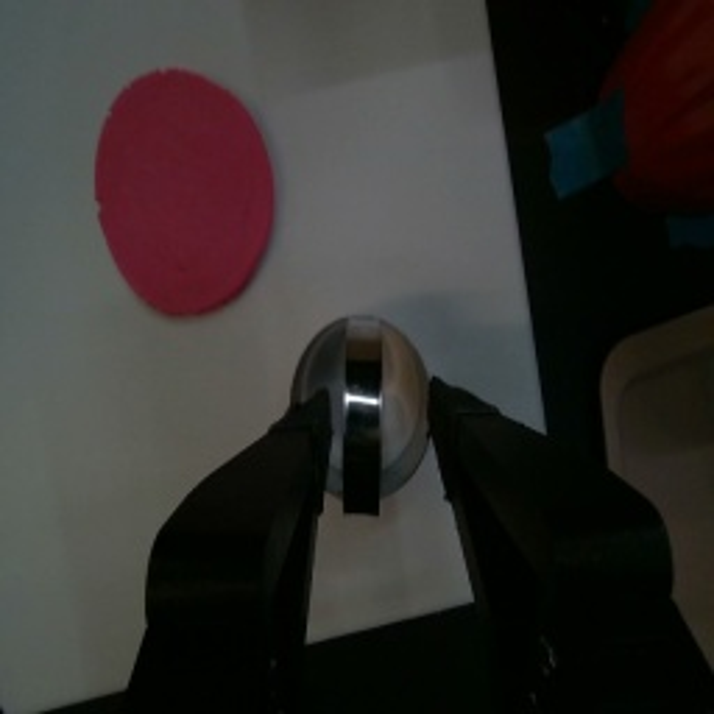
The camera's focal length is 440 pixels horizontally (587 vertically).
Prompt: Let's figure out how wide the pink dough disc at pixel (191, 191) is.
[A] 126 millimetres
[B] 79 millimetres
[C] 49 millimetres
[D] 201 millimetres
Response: [B] 79 millimetres

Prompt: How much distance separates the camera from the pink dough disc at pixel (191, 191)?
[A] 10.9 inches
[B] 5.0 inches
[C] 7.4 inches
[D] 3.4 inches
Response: [C] 7.4 inches

